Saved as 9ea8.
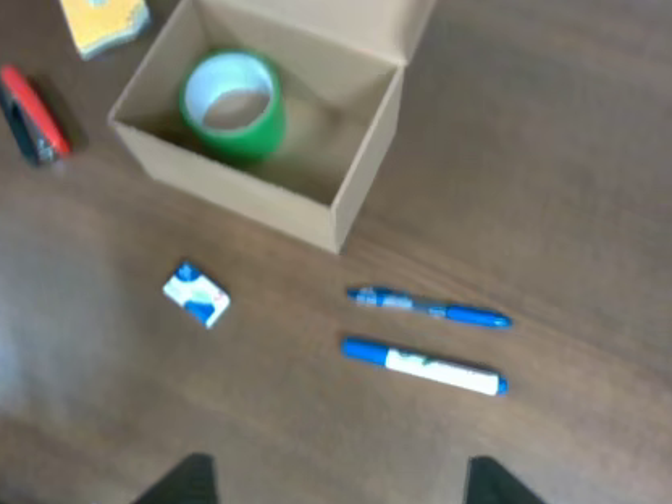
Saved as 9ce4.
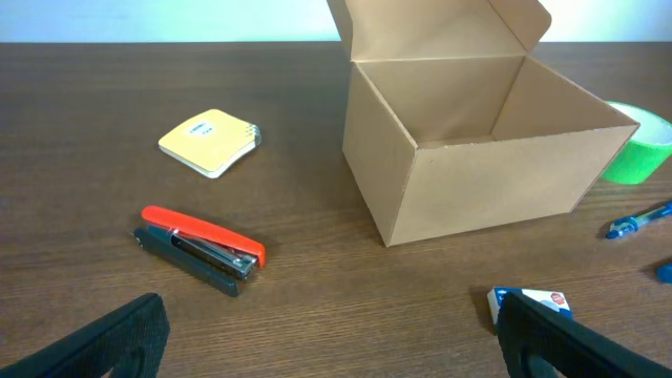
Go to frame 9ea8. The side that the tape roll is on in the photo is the left.
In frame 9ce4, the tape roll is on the right.
